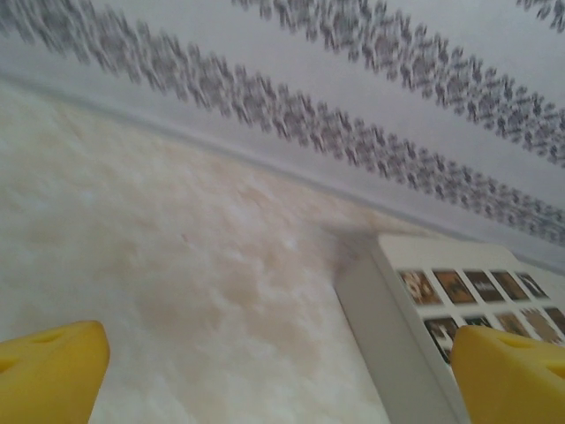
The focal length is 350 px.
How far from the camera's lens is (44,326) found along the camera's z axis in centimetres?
24.0

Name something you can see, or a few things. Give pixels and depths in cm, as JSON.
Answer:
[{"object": "box", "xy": [397, 327], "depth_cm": 30.3}]

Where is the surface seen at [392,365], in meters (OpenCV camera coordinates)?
(0.103, 0.133, 0.306)

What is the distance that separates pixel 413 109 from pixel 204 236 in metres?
0.339

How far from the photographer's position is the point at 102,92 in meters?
0.440

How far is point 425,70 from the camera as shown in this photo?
0.446 meters

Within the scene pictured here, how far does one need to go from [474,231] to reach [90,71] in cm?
68.2

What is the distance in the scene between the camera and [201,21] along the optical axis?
395 mm

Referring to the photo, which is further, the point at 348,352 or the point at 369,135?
the point at 369,135

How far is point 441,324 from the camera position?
289 millimetres

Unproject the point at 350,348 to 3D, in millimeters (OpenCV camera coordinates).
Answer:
(72, 131, 341)

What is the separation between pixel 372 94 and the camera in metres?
0.465

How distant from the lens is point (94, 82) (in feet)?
1.413

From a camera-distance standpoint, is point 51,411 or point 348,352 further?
point 348,352

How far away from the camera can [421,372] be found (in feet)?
0.910

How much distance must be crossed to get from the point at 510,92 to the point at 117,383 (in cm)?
56.8

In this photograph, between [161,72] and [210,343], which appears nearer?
[210,343]

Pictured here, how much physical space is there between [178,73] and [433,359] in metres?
0.411
